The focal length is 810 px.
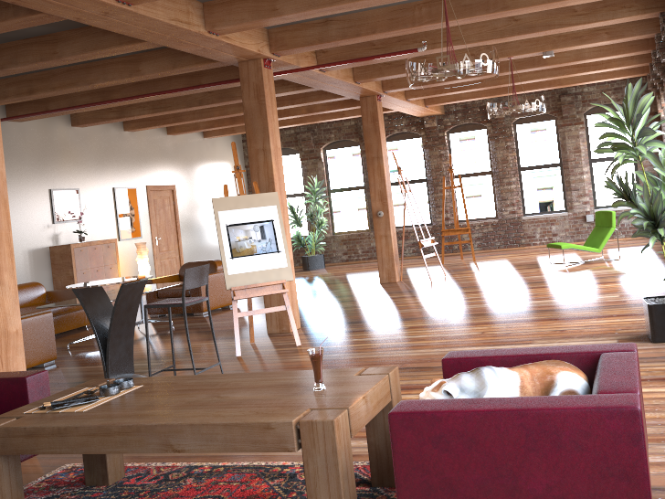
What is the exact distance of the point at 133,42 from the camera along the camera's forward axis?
782cm

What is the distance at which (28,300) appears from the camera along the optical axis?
1171 centimetres

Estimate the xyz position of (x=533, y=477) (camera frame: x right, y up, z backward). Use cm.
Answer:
(68, -77, -276)

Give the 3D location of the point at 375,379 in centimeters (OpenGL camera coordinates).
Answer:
(20, -58, -369)

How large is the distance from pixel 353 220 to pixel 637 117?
41.8ft

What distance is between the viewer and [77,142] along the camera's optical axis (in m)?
13.5

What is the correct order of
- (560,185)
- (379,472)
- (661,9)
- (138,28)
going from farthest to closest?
1. (560,185)
2. (661,9)
3. (138,28)
4. (379,472)

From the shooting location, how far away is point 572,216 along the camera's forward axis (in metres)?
16.8

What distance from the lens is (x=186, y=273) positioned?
6536 millimetres

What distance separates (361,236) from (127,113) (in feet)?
23.0

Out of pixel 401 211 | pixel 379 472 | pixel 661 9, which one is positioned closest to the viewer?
pixel 379 472

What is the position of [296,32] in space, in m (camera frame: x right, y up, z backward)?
(-0.40, 2.39, -8.79)

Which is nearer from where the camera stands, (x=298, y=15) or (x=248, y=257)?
(x=298, y=15)

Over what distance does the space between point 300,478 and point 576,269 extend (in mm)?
8974

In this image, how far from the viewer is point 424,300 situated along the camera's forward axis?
10.6m

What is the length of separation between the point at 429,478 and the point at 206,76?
878 centimetres

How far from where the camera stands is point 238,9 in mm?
7406

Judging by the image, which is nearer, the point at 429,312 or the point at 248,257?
the point at 248,257

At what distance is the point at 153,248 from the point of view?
15.4 m

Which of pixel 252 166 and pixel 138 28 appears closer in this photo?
pixel 138 28

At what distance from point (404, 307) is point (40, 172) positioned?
6.27 metres

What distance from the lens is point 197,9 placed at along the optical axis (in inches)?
293

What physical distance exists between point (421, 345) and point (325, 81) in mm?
4995
